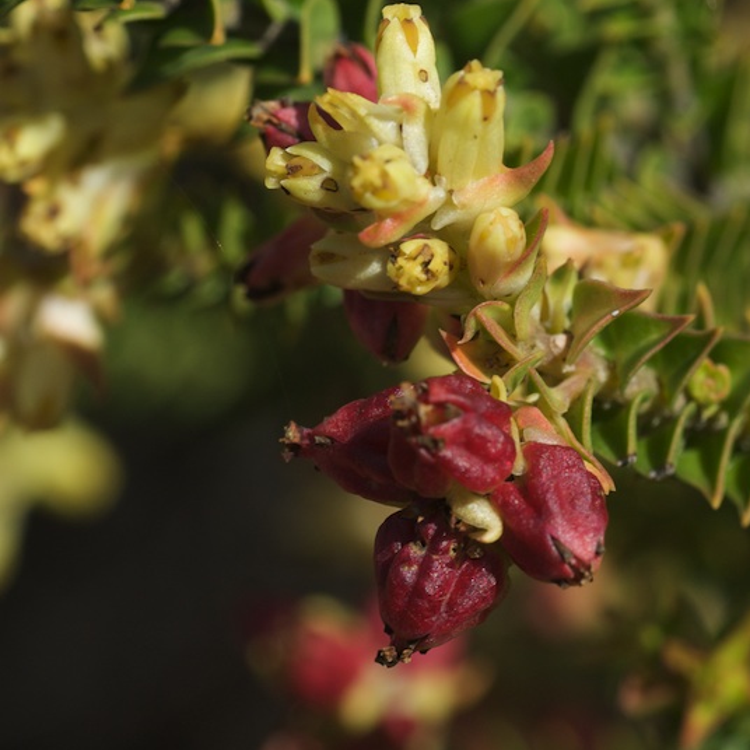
1. Tell me the distance from the camera to the red seed capsule at column 431, row 581. (in cm) Digits only.
9.2
2. From where the camera is, is the spot at column 179, row 213 the more distant one compared to the cream colored bloom at column 412, row 177?
Yes
3. How distant is the red seed capsule at column 431, row 581 from the flower cluster at column 459, row 501, in cm? Digits only.
0.4
4. How far is the flower cluster at column 459, row 501 from me, looking through this camera, in cm? Digits only.
9.3
